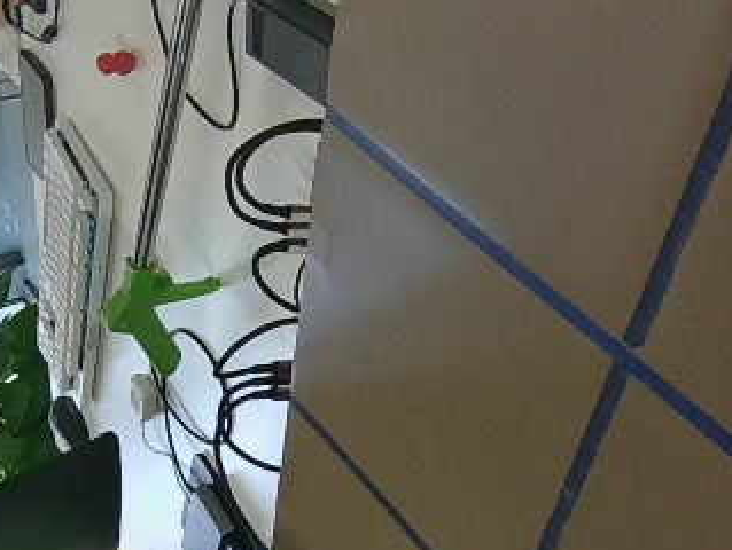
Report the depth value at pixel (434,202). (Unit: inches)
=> About 22.7 inches.
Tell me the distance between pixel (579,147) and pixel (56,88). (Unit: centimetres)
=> approx 84.4 centimetres
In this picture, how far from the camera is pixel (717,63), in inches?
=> 16.4 inches or so.
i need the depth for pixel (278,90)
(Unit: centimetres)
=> It's roughly 79.1 centimetres from the lens.
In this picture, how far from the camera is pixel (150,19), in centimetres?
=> I'd estimate 94.1 centimetres.
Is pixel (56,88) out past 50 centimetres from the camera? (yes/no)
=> Yes
